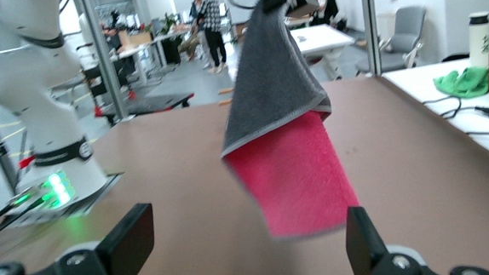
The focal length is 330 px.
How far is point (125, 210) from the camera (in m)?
0.744
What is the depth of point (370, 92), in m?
1.226
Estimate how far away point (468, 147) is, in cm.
73.5
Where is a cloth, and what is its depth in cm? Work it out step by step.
Pixel: (470, 84)
Edge pixels: (434, 82), (488, 82)
Apparent size = 488 - 434 = 54 px
Actual size ≈ 17.0 cm
Depth = focal length · actual size / apparent size = 330 · 17.0 / 54 = 103.9 cm
